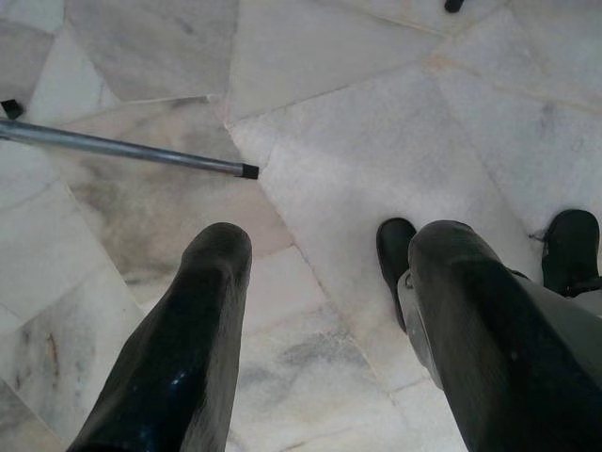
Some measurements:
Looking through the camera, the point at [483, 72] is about 57 cm away.
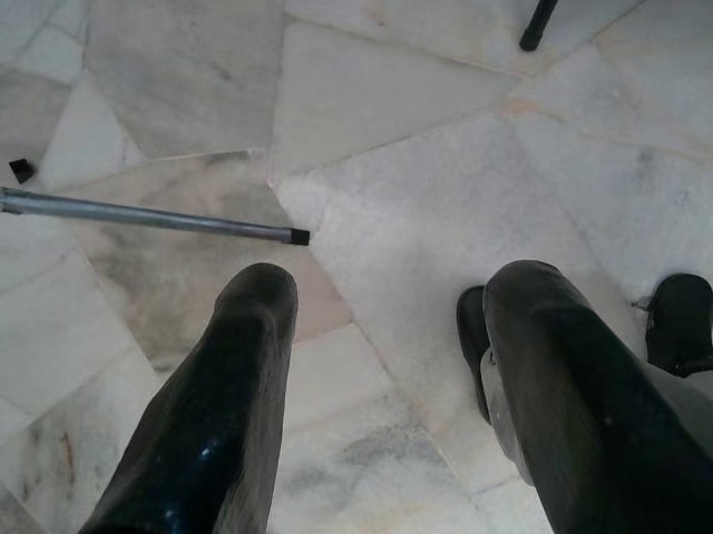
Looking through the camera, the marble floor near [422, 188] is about 60 cm away.
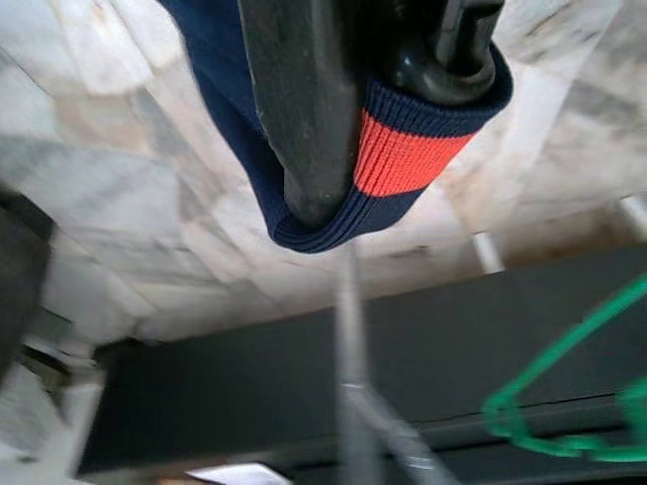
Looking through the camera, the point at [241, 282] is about 123 cm away.
